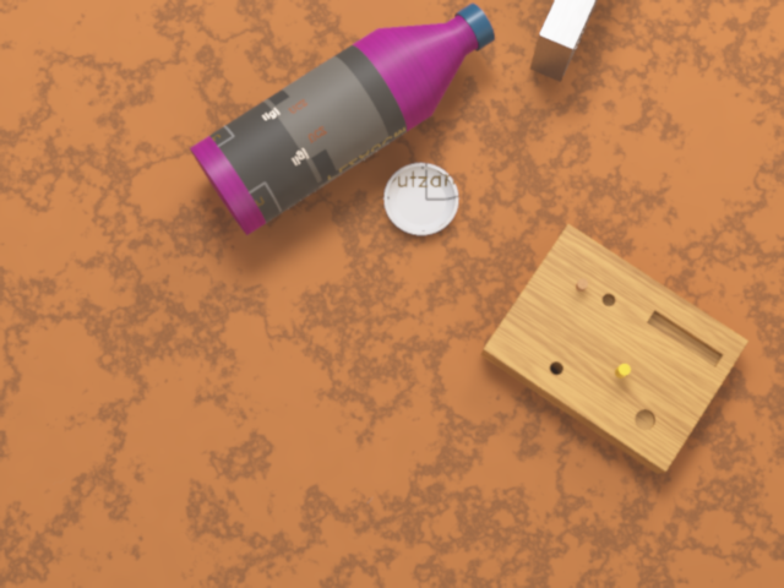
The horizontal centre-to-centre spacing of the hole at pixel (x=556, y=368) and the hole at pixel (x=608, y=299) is 0.06 m.
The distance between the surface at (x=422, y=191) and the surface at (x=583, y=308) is 0.14 m.
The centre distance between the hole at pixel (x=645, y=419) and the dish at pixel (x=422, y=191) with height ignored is 0.21 m.
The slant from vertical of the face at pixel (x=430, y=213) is 90 deg.
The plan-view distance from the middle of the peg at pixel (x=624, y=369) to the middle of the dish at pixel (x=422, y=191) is 0.18 m.
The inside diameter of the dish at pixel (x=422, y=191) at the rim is 0.05 m.
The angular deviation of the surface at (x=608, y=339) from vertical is 90 deg.
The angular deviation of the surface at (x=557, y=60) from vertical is 0 deg.
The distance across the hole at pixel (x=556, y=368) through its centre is 0.01 m.
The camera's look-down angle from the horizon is 78 deg.
